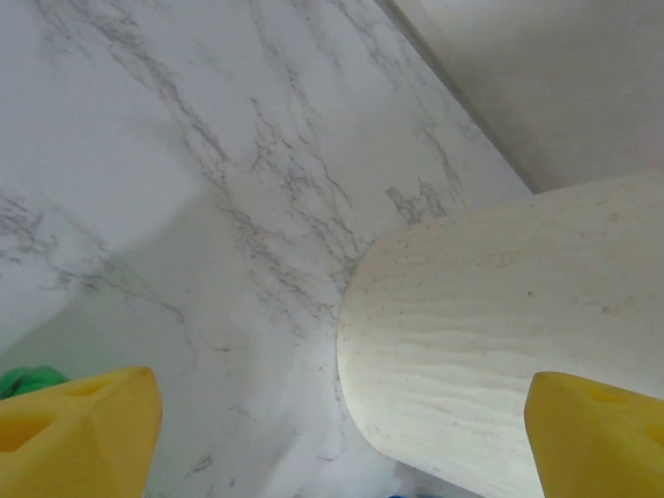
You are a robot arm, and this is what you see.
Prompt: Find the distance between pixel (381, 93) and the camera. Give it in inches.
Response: 17.1 inches

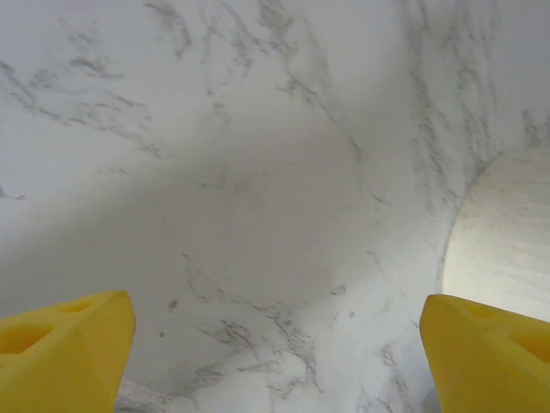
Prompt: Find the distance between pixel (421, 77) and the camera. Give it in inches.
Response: 9.8 inches

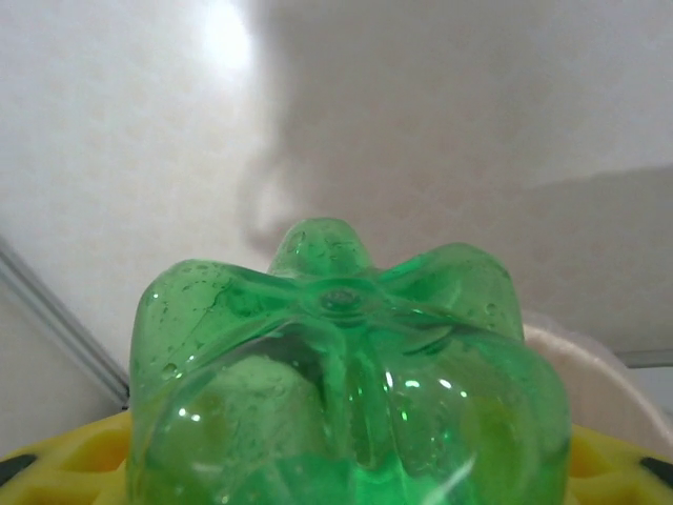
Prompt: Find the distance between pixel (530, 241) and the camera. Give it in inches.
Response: 20.3 inches

